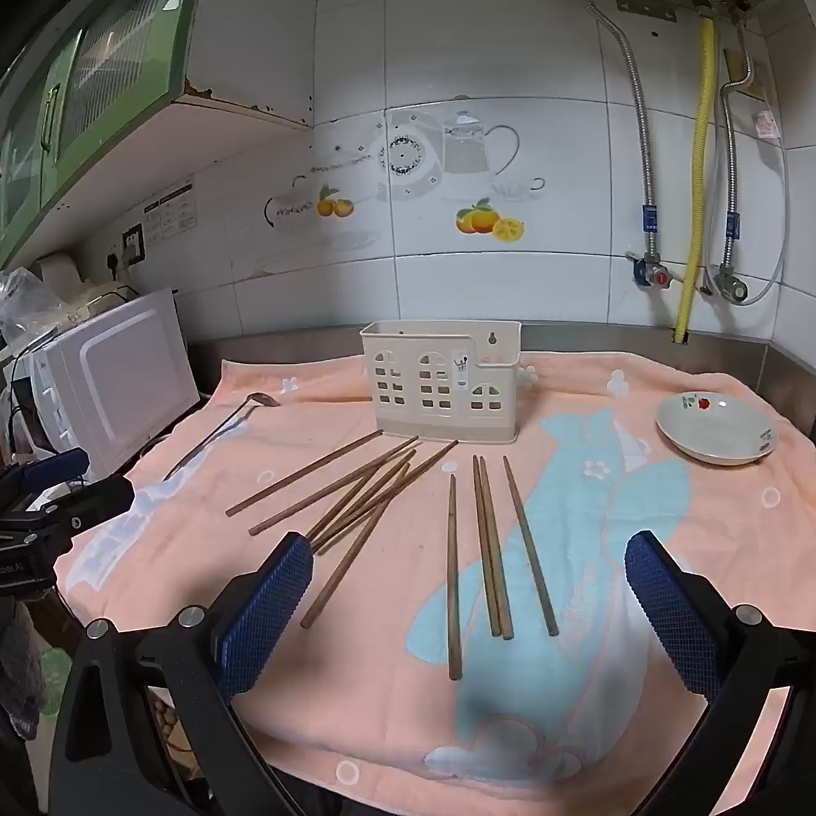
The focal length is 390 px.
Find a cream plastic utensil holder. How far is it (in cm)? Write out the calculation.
Position in the image: (440, 378)
Edge pixels: (369, 379), (515, 382)
Apparent size = √((515 − 369)² + (382 − 379)²) = 146 px
True size ≈ 18.7 cm
Depth = focal length × true size / apparent size = 390 × 18.7 / 146 = 50.0 cm
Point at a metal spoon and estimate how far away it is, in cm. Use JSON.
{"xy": [262, 398], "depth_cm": 57.6}
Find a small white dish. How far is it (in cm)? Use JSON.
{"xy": [715, 429], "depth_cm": 47.4}
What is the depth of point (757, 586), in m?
0.248
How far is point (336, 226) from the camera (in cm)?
53.5
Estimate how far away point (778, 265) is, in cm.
44.6
